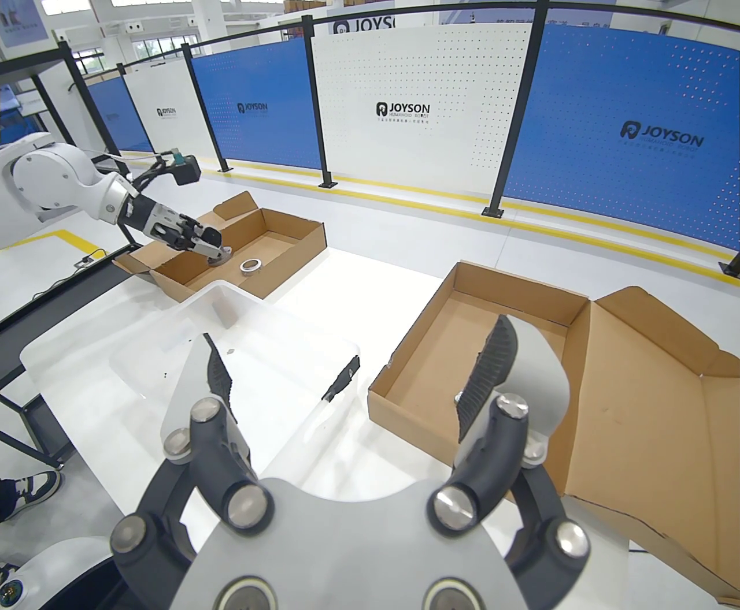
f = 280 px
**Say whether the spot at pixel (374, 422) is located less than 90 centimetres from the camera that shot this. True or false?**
True.

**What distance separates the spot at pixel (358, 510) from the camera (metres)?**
Approx. 0.056 metres.

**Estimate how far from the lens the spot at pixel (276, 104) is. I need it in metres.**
Approx. 2.105 metres.

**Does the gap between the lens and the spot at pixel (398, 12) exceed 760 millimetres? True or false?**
True.

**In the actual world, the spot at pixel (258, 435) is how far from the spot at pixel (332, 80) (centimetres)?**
Approx. 226.3 centimetres.

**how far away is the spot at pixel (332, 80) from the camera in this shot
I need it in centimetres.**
Approx. 182.7 centimetres.

